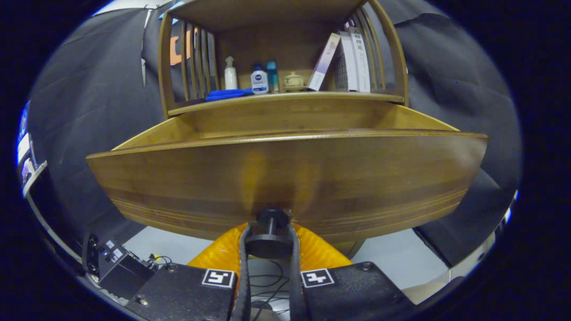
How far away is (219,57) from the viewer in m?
0.54

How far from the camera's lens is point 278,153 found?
0.11 metres

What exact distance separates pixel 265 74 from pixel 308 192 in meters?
0.57

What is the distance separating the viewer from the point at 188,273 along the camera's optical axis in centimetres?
5.4

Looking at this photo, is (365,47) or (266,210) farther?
(365,47)

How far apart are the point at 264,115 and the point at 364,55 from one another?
0.38m

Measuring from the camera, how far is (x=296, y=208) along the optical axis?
13.1 cm

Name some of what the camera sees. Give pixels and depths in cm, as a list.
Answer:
- open drawer (288, 176): 11.5 cm
- jar (294, 81): 51.4 cm

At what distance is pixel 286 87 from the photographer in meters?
0.54

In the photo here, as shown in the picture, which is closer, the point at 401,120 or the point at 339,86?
the point at 401,120

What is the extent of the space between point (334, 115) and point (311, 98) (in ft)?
0.38

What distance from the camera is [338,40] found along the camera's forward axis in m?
0.36

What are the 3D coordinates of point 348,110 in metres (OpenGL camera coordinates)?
(0.157, 0.138, -0.381)

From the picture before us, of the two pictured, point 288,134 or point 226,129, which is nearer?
point 288,134

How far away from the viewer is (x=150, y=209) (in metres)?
0.14

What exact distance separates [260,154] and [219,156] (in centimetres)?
2.8

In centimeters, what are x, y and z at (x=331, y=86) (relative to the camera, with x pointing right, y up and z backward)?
(18.2, 32.7, -58.1)

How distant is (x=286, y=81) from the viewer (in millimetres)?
523
